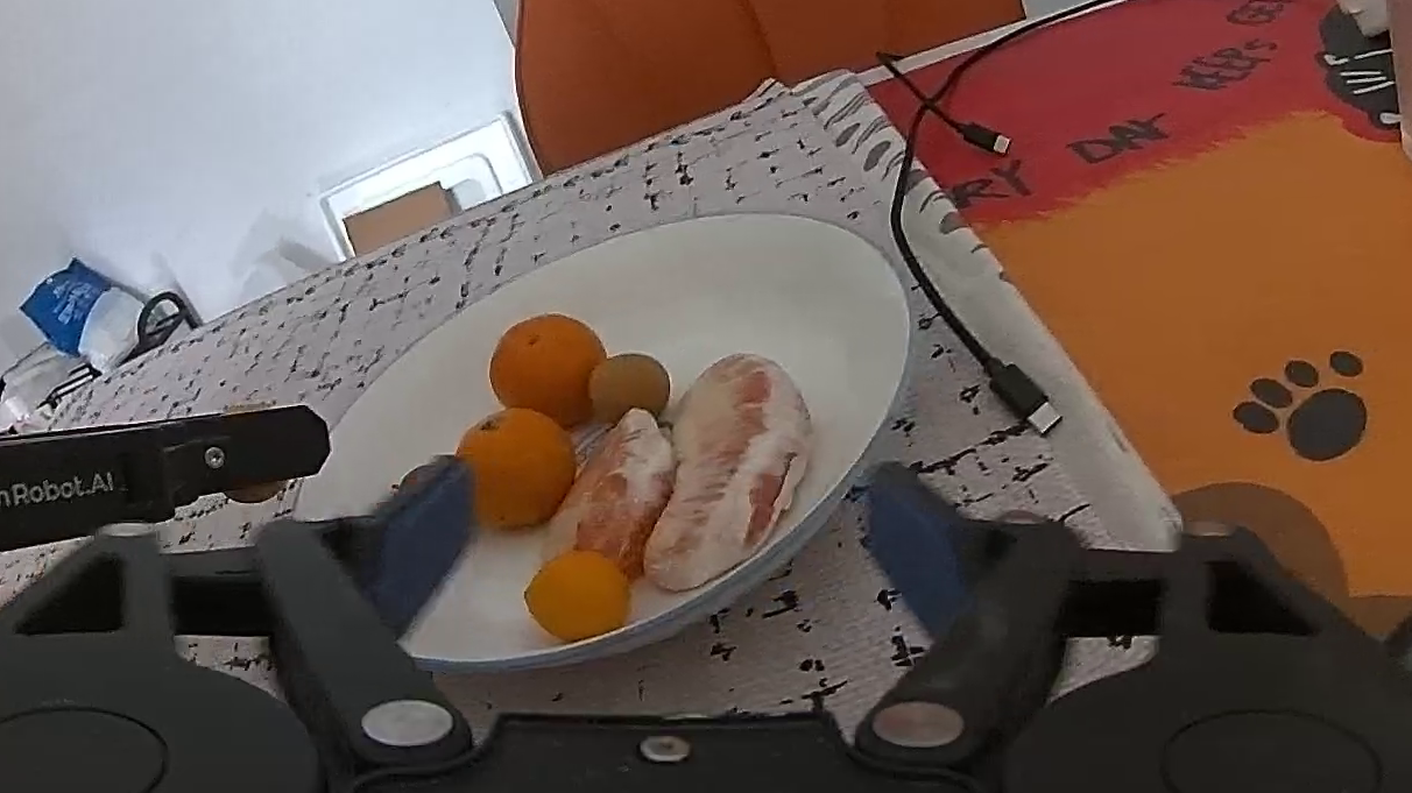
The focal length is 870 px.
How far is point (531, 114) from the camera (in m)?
0.745
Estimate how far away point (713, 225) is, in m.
0.331
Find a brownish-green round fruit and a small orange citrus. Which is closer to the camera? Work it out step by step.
Brownish-green round fruit: at (630, 382), depth ~ 28.4 cm
Small orange citrus: at (521, 455), depth ~ 25.6 cm
Compare the depths: 25.6 < 28.4
Closer to the camera: small orange citrus
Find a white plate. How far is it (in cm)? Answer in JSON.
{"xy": [799, 292], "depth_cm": 29.1}
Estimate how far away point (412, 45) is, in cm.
171.9
